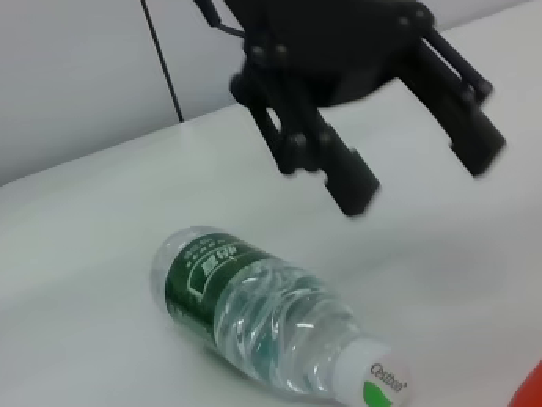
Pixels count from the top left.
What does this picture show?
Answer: A black two-fingered gripper is above a plastic Cestbon bottle on a pale surface, with part of something red at the lower right edge.
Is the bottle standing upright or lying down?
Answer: The bottle is lying on its side.
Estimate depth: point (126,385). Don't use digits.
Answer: Fifty-two centimetres.
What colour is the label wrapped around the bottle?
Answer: The label is dark green with white markings.
